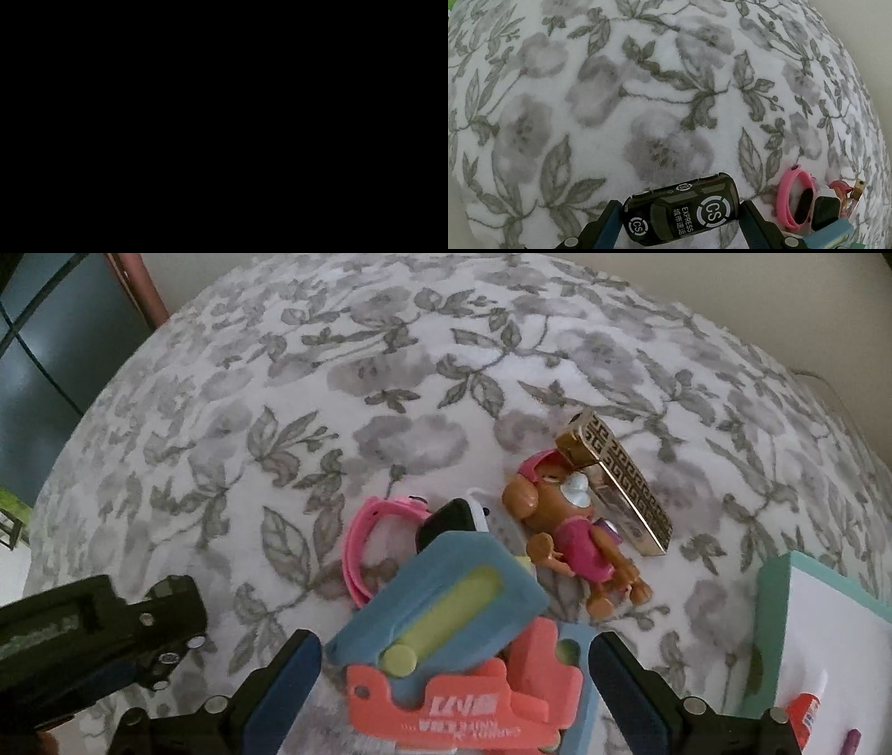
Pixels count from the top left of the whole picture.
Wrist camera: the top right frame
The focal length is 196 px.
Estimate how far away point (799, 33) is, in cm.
22.8
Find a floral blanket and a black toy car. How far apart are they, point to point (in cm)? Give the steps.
Floral blanket: at (648, 77), depth ≈ 15.5 cm
Black toy car: at (680, 210), depth ≈ 9.9 cm
Offset across the image ≈ 9.7 cm
Depth offset = 15.5 - 9.9 = 5.6 cm
Distance = sqrt(offset across the image^2 + depth offset^2) = sqrt(9.7^2 + 5.6^2) = 11.2 cm
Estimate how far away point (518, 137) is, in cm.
12.1
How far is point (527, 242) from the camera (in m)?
0.113
